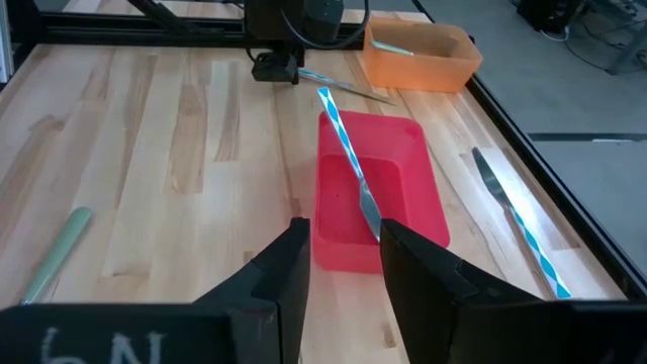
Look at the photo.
Query: How far off are the gripper fingertips from the blue-handled utensil at 556,283? Report lengths in centimeters. A rough figure will do.
Result: Around 34 cm.
Query: How far sideways must you move the gripper to be aligned with the light blue utensil at 367,201? Report lengths in centimeters. A rough figure will do.
Result: 4 cm to the right.
Query: Say whether the green handle at 79,216 is less than 20 cm from the pincer tips.
Result: No.
Query: Moving forward 40 cm along where it's aimed, does the hand stay short of the light blue utensil at 367,201?
Result: No.
